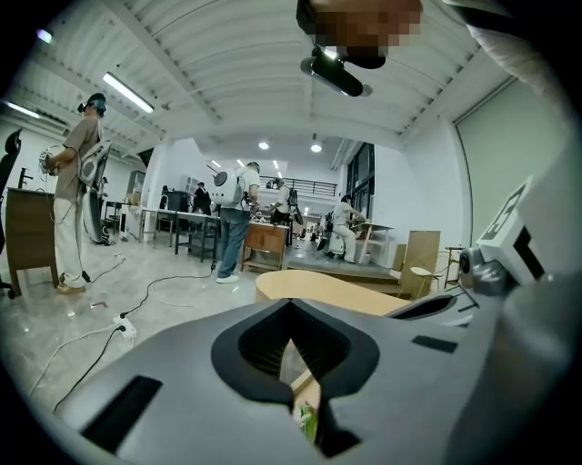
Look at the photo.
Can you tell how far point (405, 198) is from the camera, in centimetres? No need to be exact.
203 centimetres
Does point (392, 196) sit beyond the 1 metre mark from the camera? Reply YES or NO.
YES
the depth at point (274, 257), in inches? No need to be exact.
89 inches
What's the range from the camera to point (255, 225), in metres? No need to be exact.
1.93 metres
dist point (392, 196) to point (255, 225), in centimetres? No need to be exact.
278 centimetres
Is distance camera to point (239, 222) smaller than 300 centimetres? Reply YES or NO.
YES
